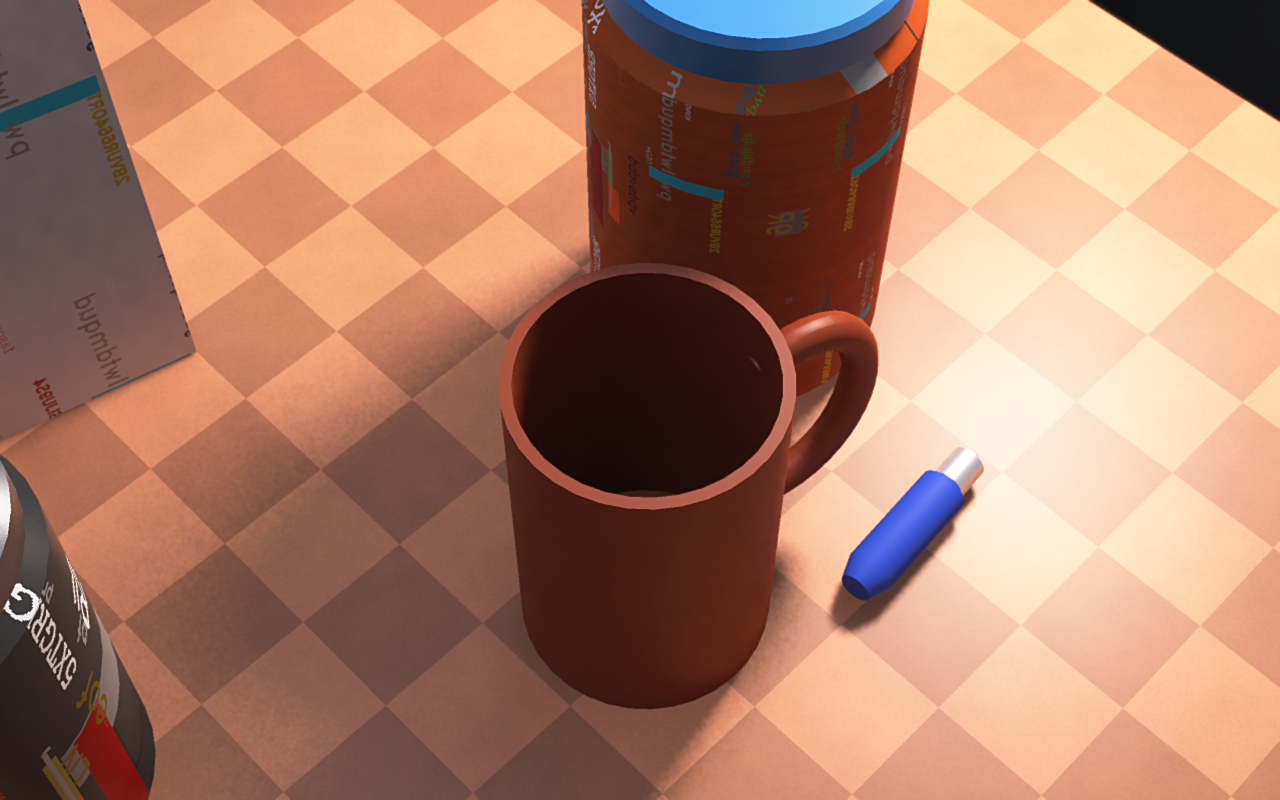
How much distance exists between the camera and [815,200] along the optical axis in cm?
47.4

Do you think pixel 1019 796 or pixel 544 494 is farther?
pixel 1019 796

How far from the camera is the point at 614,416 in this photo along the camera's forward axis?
499 millimetres

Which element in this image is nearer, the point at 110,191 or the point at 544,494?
the point at 544,494

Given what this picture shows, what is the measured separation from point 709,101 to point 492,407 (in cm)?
14.5

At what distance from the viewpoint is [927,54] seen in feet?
2.078

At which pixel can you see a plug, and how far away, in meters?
(911, 525), 0.515 meters

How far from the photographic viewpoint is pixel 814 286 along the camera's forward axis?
50.5 centimetres

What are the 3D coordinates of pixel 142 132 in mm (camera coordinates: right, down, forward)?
(-162, -87, 613)

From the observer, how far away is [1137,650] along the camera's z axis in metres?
0.510

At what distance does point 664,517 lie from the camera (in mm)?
416

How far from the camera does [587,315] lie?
457 millimetres

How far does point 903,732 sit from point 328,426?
18.7 centimetres

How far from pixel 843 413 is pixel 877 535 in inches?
1.53

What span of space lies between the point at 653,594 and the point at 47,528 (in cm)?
13.8

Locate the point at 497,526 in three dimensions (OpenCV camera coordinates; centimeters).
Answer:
(-4.0, 3.6, 53.1)

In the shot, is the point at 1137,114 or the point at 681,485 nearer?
the point at 681,485

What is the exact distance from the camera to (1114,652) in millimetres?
510
